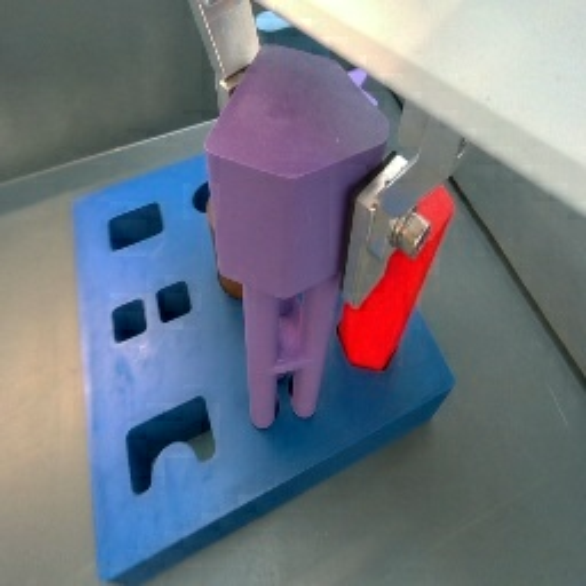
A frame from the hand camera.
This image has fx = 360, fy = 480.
Measured in 3D, the distance from the spot at pixel x=97, y=317 to the spot at pixel x=429, y=481 is 255 mm.
distance from the spot at pixel x=474, y=284 to the spot at pixel x=191, y=294 is roughly 252 mm
The depth gap between the spot at pixel x=191, y=294 and the farther spot at pixel x=520, y=278 is 58 mm.
From the viewpoint of this photo, the spot at pixel x=97, y=317 is 255 mm away.
The z-distance from the camera to the spot at pixel x=211, y=545 is 239 mm.
